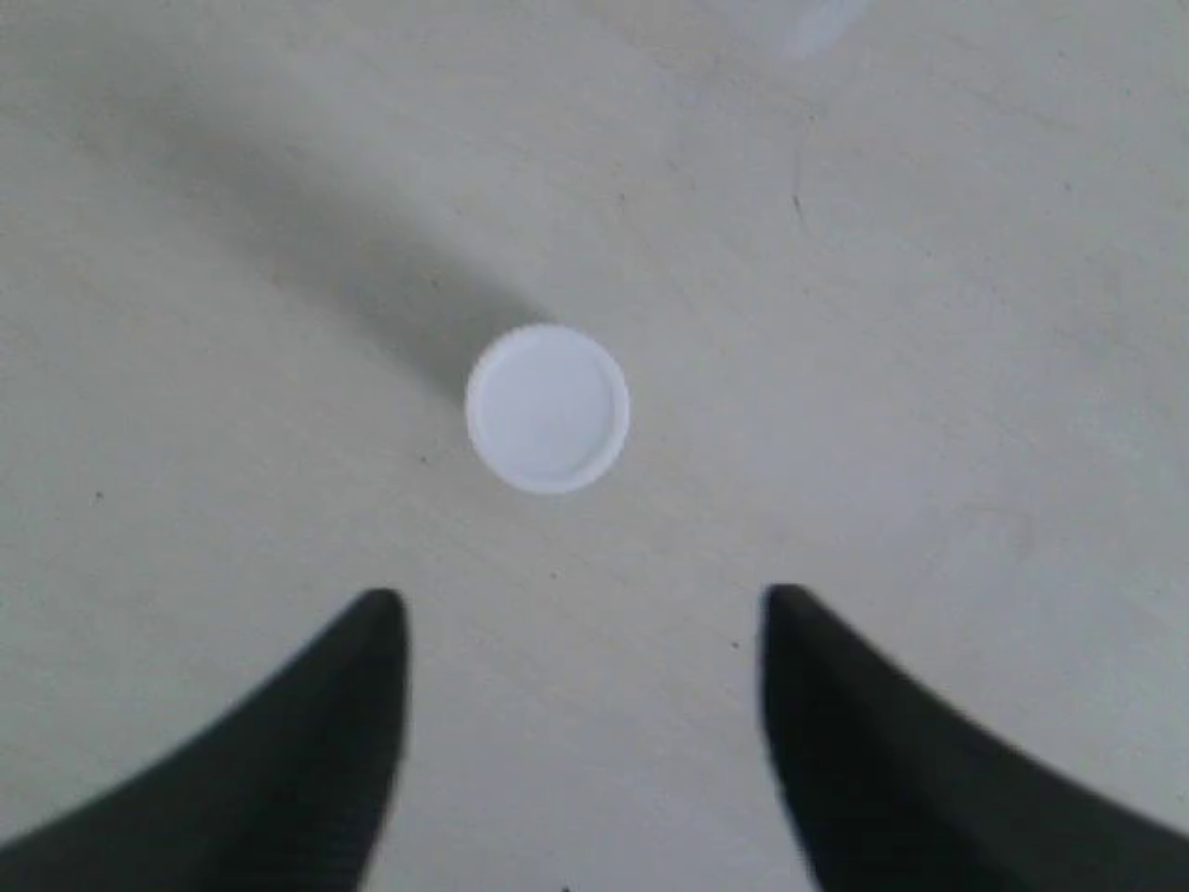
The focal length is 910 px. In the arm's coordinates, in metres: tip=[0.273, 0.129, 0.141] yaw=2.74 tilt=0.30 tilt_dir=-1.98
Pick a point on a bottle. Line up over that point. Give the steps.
Bottle: at (547, 407)
Where the gripper would land: (579, 489)
Offset right in the picture ≈ -0.009 m
Offset up in the picture ≈ 0.028 m
Picture right, in the arm's axes = (cos(yaw), sin(yaw)) = (cos(2.74), sin(2.74)) = (-0.920, 0.391)
Picture up, in the arm's axes = (-sin(yaw), cos(yaw)) = (-0.391, -0.920)
Move = offset right · picture right + offset up · picture up = -0.009 · (-0.920, 0.391) + 0.028 · (-0.391, -0.920) = (-0.003, -0.029) m
Goal = tip + move = (0.273, 0.129) + (-0.003, -0.029) = (0.270, 0.100) m
Length of the move = √((-0.003)² + (-0.029)²) = 0.029 m
Already lined up (within 0.02 m)? 0.029 ≥ 0.02, so no
